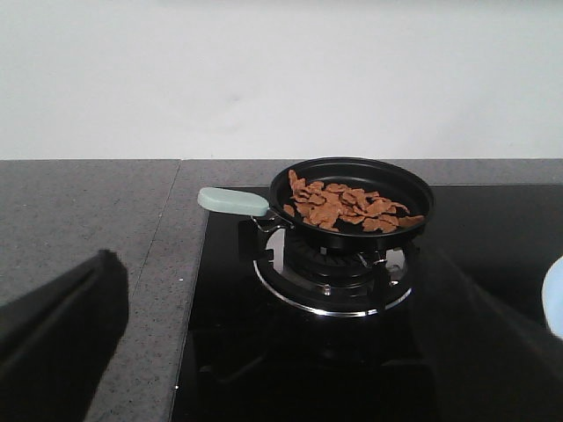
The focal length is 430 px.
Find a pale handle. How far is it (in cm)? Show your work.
Location: (215, 200)
Edge pixels: (198, 197), (268, 207)
Size in the image = sqrt((268 - 198)**2 + (207 - 197)**2) = 71 px
True size ~ 6.2 cm
Depth = focal length * true size / size in the image = 430 * 6.2 / 71 = 37.5 cm
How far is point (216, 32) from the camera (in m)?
0.608
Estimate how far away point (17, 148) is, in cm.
67.8
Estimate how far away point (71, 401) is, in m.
0.076
